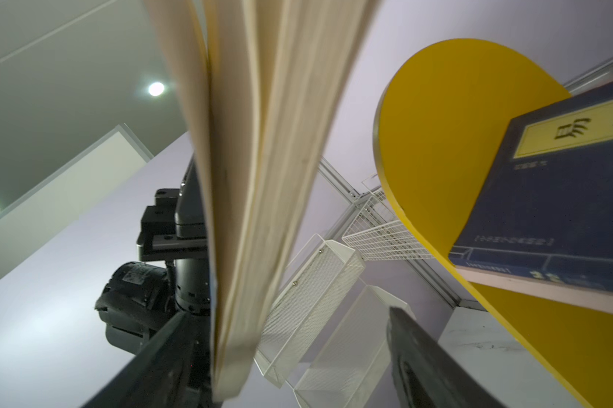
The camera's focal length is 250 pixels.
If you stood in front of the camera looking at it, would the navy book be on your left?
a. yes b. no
a

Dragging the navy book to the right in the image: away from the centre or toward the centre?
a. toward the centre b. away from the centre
b

